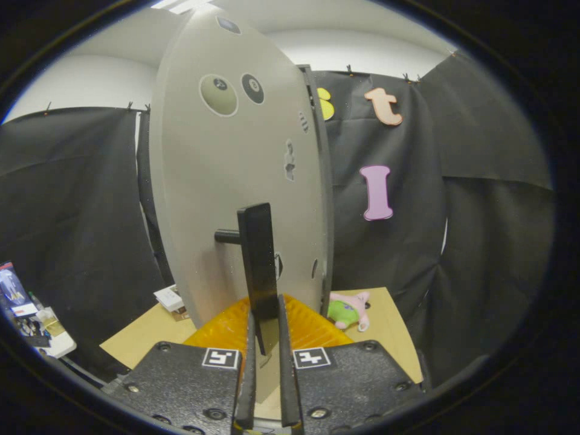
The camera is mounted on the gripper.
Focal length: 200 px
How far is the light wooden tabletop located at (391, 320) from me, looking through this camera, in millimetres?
625 mm
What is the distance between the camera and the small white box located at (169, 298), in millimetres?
660 mm
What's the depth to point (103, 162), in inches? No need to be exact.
30 in
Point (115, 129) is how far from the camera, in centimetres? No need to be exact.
79 cm
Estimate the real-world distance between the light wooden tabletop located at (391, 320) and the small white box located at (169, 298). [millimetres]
940 mm
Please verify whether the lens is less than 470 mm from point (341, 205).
no
